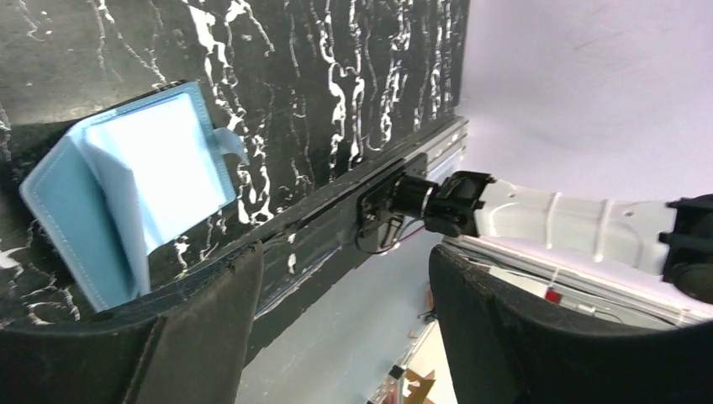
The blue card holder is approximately 3.9 inches in width.
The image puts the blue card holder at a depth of 7.4 inches.
